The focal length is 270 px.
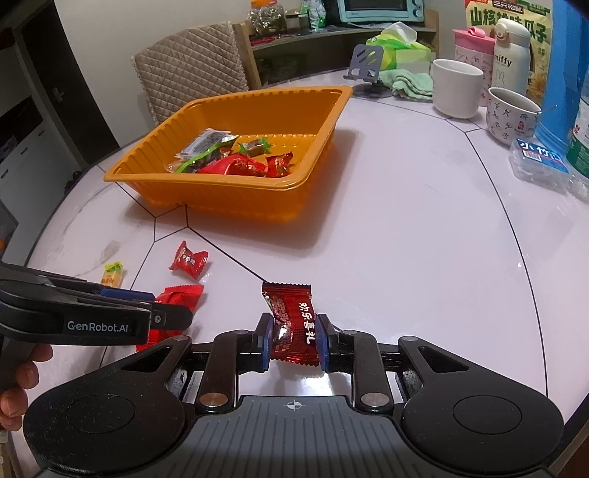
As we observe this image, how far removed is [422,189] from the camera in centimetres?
26.0

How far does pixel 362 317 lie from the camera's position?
0.19 metres

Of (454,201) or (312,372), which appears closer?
(312,372)

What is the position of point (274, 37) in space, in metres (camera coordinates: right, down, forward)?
(-0.075, -0.824, 0.802)

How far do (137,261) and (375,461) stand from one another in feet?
0.99

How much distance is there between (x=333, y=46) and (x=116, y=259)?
1.45 metres

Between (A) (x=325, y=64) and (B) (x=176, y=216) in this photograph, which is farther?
(A) (x=325, y=64)

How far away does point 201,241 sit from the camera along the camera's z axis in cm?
27.0

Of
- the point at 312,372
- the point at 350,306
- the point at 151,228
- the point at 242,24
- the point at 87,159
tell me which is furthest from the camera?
the point at 87,159

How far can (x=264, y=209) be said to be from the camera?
256 millimetres

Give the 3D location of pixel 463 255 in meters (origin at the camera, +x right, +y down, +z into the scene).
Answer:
(0.146, 0.001, 0.205)

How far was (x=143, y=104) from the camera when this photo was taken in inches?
42.62

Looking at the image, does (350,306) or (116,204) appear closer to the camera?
(350,306)

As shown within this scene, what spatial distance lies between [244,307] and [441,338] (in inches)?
6.01

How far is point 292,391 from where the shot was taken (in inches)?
6.66

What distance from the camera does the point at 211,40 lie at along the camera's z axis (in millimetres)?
809

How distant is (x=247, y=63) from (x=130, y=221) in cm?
85.2

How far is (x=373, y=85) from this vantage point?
450 mm

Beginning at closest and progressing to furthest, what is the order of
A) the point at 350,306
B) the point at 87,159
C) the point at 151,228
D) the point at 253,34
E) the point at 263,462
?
the point at 263,462 < the point at 350,306 < the point at 151,228 < the point at 253,34 < the point at 87,159

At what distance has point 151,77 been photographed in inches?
32.67

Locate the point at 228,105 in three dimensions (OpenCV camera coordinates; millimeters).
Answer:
(-101, -227, 367)

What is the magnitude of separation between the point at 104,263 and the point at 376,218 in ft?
1.04

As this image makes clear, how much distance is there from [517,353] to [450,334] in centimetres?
6.1
